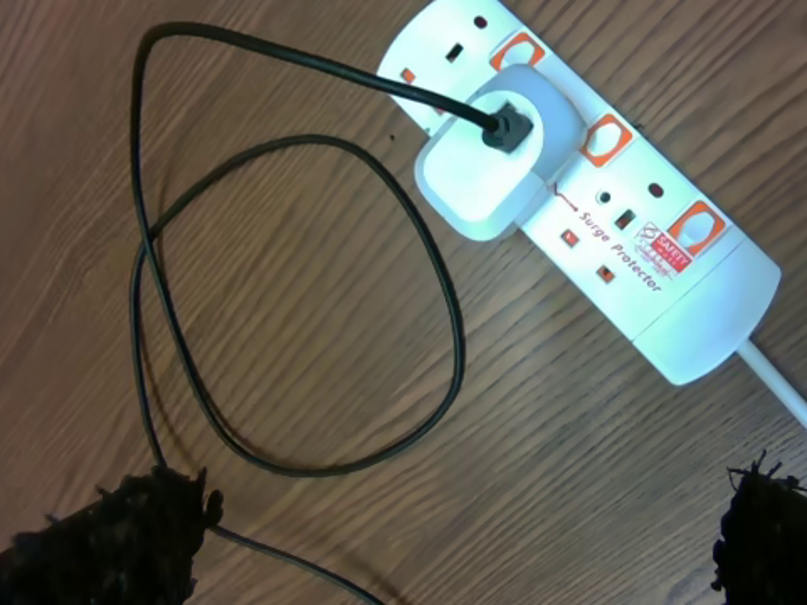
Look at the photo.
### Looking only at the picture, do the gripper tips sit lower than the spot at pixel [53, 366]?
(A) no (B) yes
(B) yes

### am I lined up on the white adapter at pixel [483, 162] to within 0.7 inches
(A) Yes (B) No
(B) No

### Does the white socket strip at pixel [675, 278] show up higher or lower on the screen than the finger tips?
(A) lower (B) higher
(B) higher

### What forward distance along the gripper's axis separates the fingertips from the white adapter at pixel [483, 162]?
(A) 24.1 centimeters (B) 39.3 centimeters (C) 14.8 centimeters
(C) 14.8 centimeters

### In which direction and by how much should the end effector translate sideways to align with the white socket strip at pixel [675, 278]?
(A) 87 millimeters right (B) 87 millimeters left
(A) 87 millimeters right

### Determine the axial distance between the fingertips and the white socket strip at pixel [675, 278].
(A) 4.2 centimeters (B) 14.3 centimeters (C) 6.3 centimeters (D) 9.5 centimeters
(B) 14.3 centimeters

